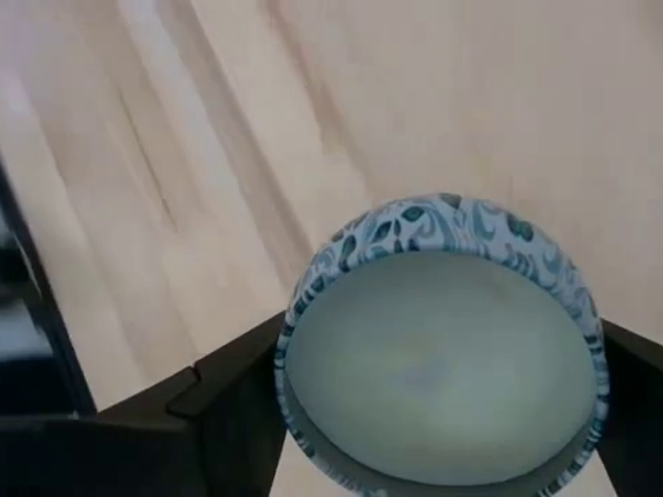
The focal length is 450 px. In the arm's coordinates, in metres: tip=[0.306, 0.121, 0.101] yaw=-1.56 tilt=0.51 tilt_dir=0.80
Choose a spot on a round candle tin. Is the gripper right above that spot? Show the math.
Round candle tin: at (441, 366)
Where the gripper would land: (490, 291)
Error right in the picture ≈ 0.007 m (measured in the arm's xy plane; from this camera angle, the point appears left of the landing spot)
Error up in the picture ≈ -0.006 m
Picture right, in the arm's axes = (cos(yaw), sin(yaw)) = (cos(-1.56), sin(-1.56)) = (0.011, -1.000)
Picture up, in the arm's axes = (-sin(yaw), cos(yaw)) = (1.000, 0.011)
Move = error right × picture right + error up × picture up = 0.007 × (0.011, -1.000) + (-0.006) × (1.000, 0.011) = (-0.006, -0.007) m
Goal = tip + move = (0.306, 0.121) + (-0.006, -0.007) = (0.300, 0.114) m
Distance to move = √((-0.006)² + (-0.007)²) = 0.009 m
Lined up (within 0.02 m)? 0.009 < 0.02, so yes
